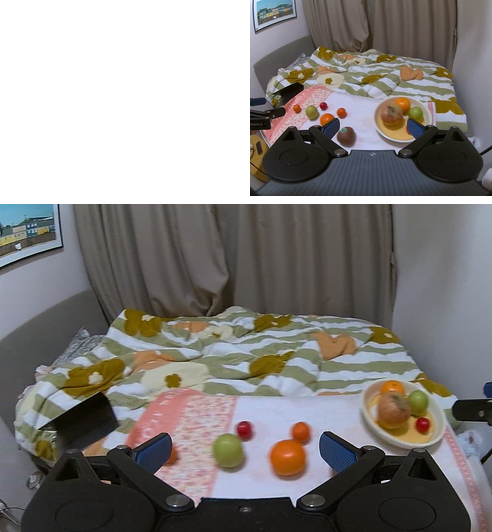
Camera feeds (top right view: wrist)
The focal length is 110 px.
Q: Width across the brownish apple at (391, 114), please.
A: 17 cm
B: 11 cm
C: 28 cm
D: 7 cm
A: D
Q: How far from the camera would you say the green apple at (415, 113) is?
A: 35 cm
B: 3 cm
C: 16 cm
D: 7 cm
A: A
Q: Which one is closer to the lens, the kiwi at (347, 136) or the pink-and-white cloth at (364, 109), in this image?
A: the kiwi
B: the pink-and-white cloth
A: A
